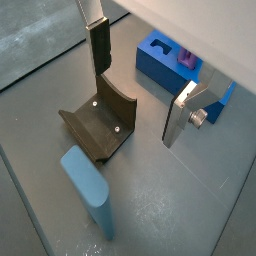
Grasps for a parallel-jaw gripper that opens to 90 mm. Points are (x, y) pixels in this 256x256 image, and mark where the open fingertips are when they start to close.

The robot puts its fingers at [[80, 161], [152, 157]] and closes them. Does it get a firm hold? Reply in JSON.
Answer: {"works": false, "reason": "finger_hits_object"}

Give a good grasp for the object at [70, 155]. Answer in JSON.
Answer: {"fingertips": [[73, 211], [105, 171]]}

